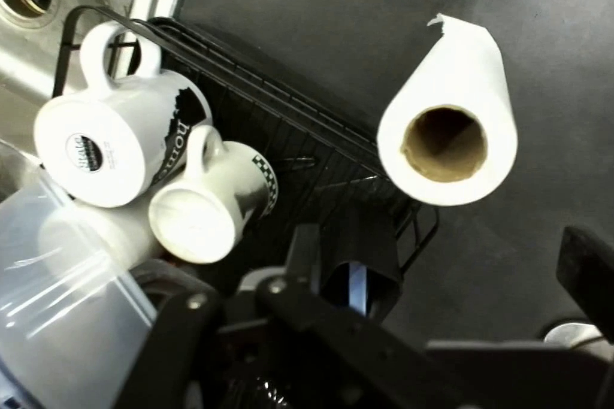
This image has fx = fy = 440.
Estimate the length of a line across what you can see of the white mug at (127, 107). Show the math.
True size ≈ 12.4 cm
Opposite edges: (68, 191), (160, 62)
Size in pixels = √((160 - 68)² + (191 - 62)²) = 158 px
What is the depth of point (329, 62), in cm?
41.0
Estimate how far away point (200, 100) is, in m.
0.379
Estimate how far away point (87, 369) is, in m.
0.295
